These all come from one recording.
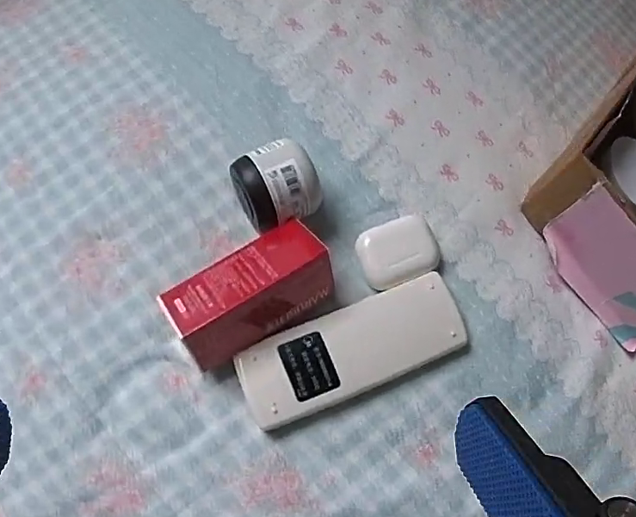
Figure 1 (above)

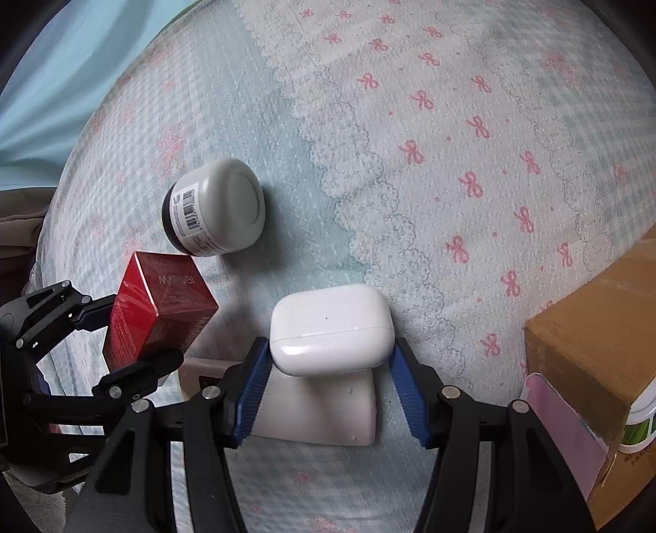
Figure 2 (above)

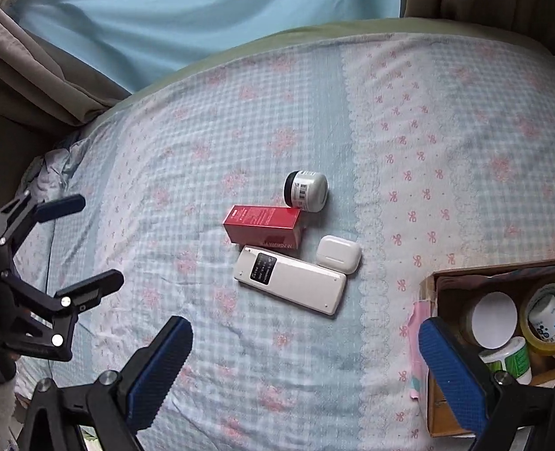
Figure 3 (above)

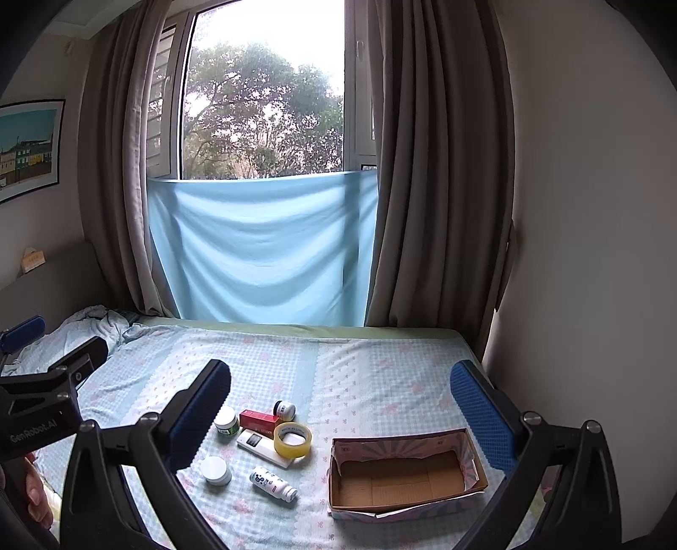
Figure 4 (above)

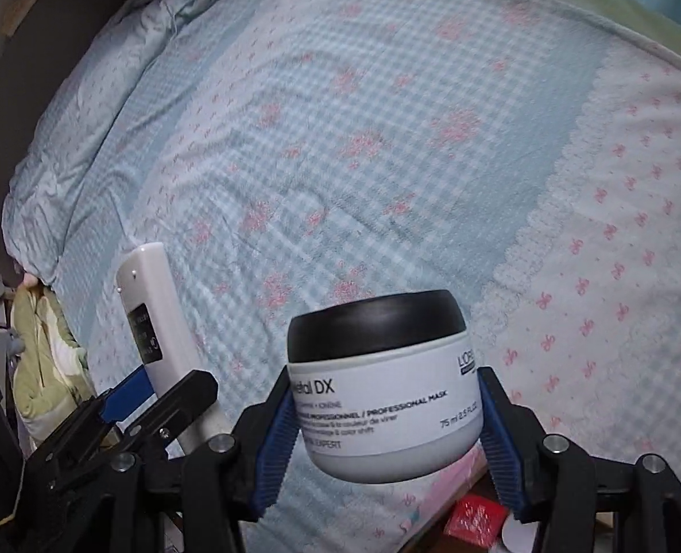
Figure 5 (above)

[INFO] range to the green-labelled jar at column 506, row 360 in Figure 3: 18 centimeters
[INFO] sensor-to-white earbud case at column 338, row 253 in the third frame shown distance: 34 centimeters
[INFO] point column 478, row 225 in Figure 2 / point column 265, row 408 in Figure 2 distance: 17 centimeters
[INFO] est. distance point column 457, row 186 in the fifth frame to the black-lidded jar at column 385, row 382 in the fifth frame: 29 centimeters
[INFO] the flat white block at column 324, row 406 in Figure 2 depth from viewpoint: 14 centimeters
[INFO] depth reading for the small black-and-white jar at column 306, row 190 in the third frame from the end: 35 centimeters
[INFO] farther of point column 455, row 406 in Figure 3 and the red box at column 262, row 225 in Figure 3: The red box at column 262, row 225 in Figure 3
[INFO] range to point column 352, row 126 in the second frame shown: 13 centimeters
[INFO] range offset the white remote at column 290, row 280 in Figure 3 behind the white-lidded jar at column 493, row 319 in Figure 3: 13 centimeters
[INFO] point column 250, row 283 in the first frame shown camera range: 32 centimeters
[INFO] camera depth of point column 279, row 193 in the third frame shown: 41 centimeters
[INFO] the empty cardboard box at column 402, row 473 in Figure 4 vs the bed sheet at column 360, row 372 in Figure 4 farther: The bed sheet
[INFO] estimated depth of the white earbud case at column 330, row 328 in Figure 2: 10 centimeters
